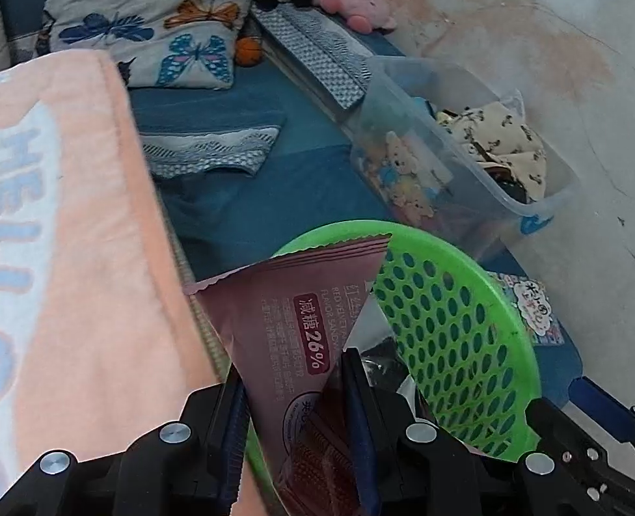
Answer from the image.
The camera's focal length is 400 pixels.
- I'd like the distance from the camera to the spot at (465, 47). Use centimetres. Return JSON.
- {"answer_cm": 83.0}
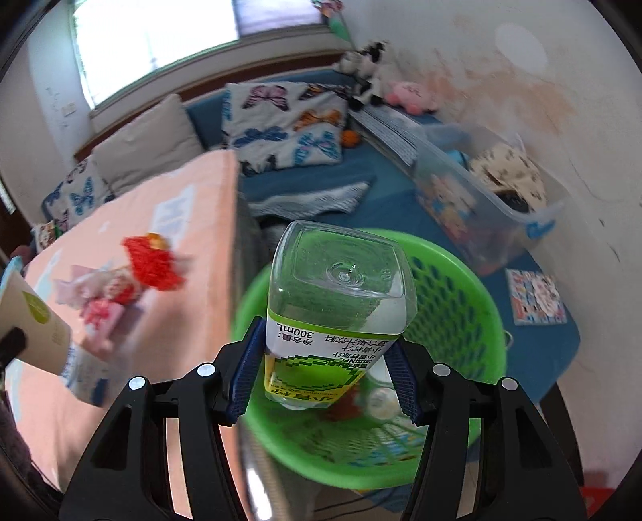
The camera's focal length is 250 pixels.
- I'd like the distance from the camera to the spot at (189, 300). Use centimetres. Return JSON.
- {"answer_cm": 25.4}
